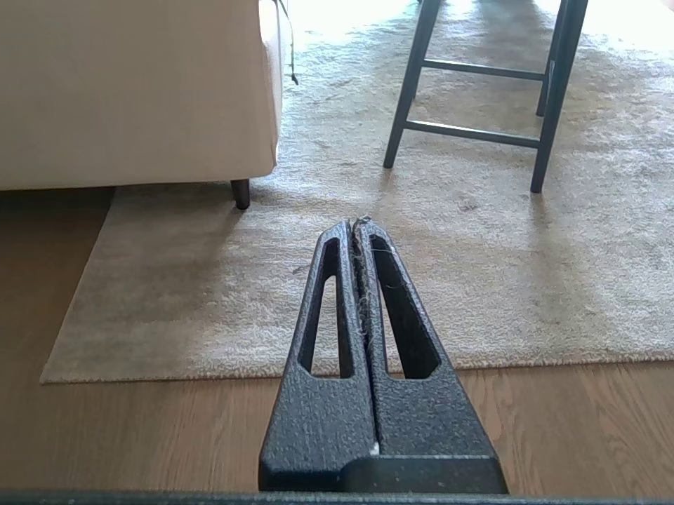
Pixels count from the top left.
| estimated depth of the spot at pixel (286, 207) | 108.2 centimetres. |
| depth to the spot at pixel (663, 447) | 73.1 centimetres. |
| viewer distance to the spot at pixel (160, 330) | 85.7 centimetres. |
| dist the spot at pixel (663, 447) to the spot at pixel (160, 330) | 88.0 centimetres. |
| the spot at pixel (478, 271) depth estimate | 95.5 centimetres. |
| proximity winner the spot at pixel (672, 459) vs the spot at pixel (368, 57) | The spot at pixel (672, 459). |
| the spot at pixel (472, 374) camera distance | 80.7 centimetres. |
